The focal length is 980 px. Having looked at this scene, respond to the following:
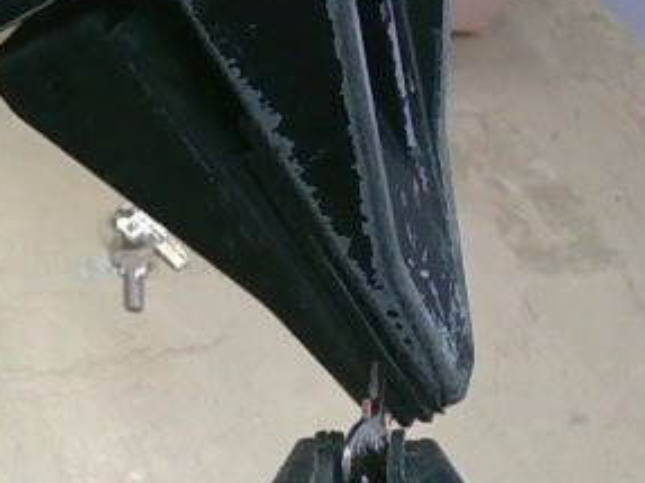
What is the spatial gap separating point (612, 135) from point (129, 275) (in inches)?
14.86

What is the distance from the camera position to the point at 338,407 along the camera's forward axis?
1.373 feet

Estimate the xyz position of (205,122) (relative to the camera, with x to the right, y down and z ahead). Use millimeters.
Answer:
(-16, -16, 133)

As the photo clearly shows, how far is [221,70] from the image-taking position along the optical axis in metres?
0.125

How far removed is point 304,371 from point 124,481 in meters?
0.097

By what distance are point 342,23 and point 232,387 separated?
307mm

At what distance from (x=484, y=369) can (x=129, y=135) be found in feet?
1.159

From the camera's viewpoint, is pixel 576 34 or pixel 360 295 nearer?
pixel 360 295

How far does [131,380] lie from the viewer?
39.4 cm

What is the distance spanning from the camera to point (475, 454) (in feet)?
1.395

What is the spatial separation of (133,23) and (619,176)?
0.550m

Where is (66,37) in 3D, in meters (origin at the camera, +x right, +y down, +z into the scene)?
(-0.033, -0.026, 0.127)

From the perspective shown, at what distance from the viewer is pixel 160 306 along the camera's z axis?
1.399 feet

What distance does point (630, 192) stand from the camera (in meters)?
0.622

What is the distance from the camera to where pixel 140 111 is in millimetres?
132

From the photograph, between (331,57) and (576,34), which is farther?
(576,34)

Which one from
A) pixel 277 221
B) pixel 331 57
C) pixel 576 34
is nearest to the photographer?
pixel 331 57

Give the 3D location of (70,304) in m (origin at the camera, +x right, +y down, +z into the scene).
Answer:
(-0.103, 0.026, 0.411)

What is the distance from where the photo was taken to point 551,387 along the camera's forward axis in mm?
471

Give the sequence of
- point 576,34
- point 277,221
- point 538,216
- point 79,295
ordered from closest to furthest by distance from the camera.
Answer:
point 277,221
point 79,295
point 538,216
point 576,34

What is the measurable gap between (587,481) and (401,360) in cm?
32.1

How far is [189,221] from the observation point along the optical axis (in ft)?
0.467
